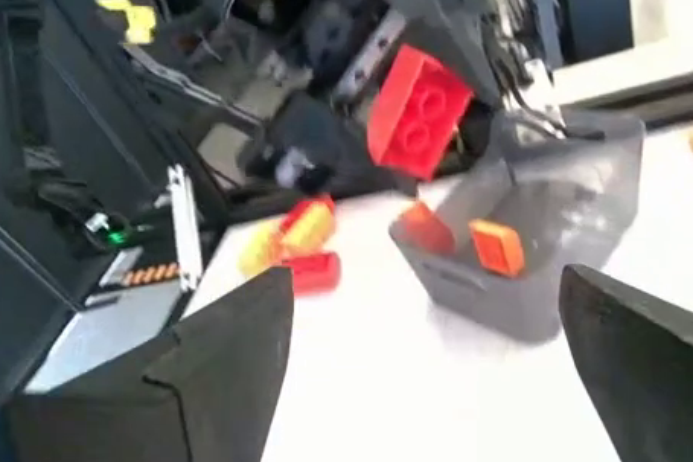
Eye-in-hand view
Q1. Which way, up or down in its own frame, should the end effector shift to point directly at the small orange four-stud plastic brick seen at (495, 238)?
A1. Down.

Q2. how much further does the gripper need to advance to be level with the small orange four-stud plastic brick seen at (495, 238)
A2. 264mm.

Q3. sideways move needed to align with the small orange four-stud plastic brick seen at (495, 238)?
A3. Right: 83mm.

